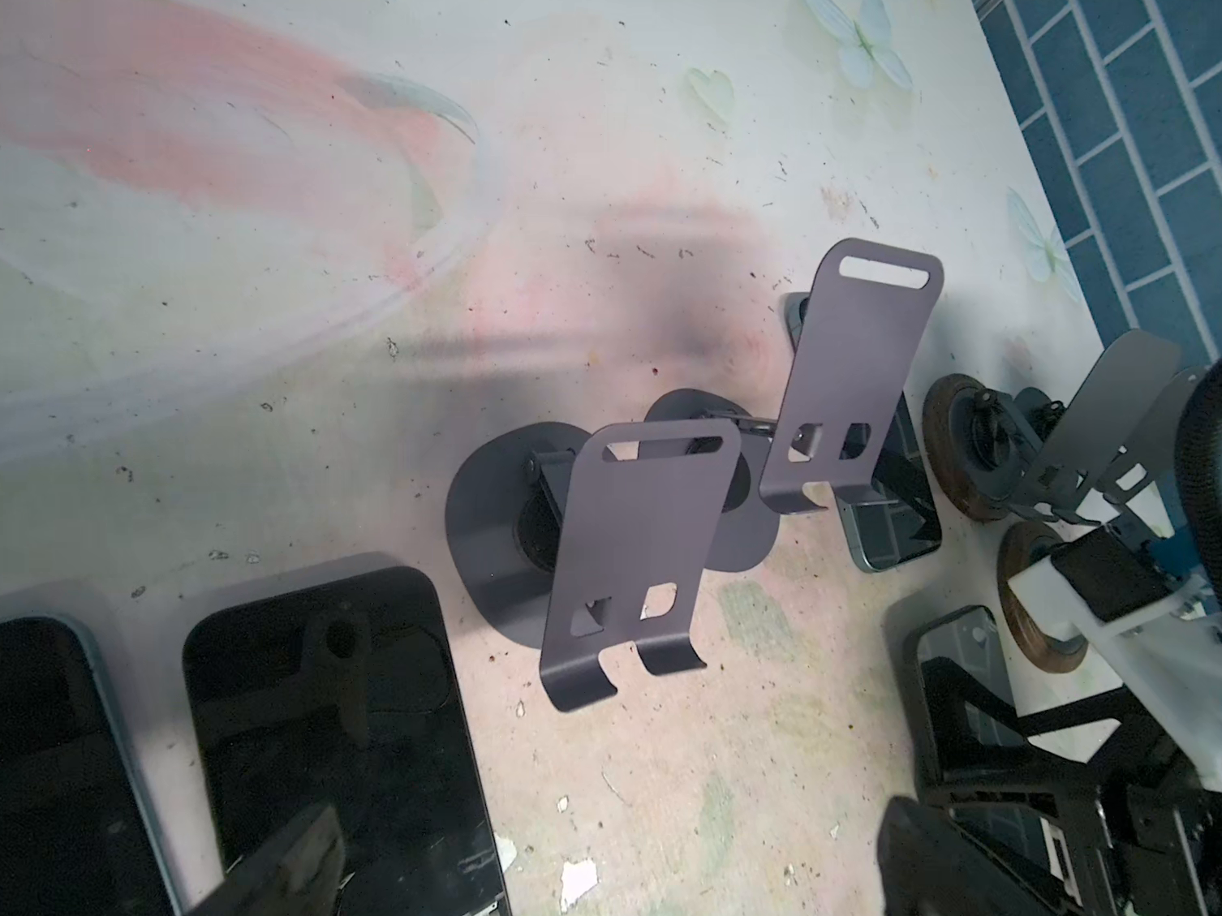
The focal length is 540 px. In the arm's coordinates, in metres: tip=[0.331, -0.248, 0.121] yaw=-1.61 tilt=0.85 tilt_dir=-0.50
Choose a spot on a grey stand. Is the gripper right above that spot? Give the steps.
Grey stand: pixel (632, 550)
Spot straight below the gripper: (459, 752)
Gap right in the picture ~ 0.036 m
Gap up in the picture ~ 0.056 m
Picture right, in the arm's axes = (cos(yaw), sin(yaw)) = (cos(-1.61), sin(-1.61)) = (-0.039, -0.999)
Picture up, in the arm's axes = (-sin(yaw), cos(yaw)) = (0.999, -0.039)
Move = gap right * picture right + gap up * picture up = 0.036 * (-0.039, -0.999) + 0.056 * (0.999, -0.039) = (0.055, -0.038) m
Goal = tip + move = (0.331, -0.248) + (0.055, -0.038) = (0.386, -0.286) m
Length of the move = sqrt(0.055**2 + (-0.038)**2) = 0.067 m
Lined up (within 0.02 m)? 0.067 >= 0.02, so no
